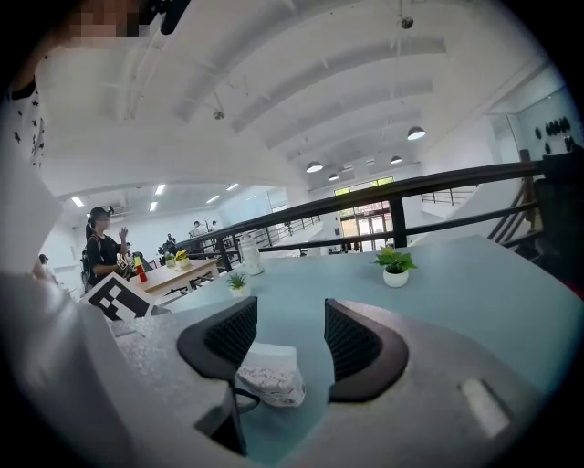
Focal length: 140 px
Q1. Which is at less depth: the point at (387, 155) or the point at (236, 174)?
A1. It's the point at (236, 174).

Q2. Which is at less depth: the point at (393, 196) or the point at (184, 196)?
A2. It's the point at (393, 196).

Q3. Which is at less depth: the point at (179, 175) or the point at (205, 209)?
A3. It's the point at (179, 175).

